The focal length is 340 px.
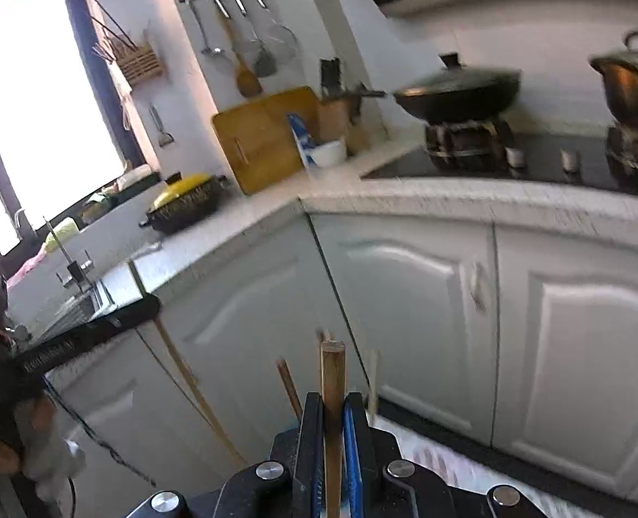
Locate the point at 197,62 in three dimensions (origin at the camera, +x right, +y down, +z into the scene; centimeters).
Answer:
(-36.2, -61.2, 85.2)

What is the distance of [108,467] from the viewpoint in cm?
49.9

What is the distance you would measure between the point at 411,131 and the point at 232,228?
0.737 m

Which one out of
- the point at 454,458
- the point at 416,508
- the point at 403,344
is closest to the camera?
the point at 416,508

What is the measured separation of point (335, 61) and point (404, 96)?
1.256 ft

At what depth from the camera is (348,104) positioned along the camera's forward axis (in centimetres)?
96.6

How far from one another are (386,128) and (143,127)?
0.854 meters

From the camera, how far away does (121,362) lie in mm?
547

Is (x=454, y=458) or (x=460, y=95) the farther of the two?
(x=460, y=95)

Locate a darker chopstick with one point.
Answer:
(332,422)

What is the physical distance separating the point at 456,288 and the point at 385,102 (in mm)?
808

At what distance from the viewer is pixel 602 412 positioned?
1.403ft

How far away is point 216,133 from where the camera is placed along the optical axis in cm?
91.9

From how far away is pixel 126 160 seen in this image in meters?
0.989

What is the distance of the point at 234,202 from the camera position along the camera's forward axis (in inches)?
39.50

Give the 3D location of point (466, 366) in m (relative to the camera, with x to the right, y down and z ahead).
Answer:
(0.333, 0.232, 0.677)

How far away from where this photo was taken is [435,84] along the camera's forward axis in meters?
0.619

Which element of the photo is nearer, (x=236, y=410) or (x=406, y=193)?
(x=406, y=193)
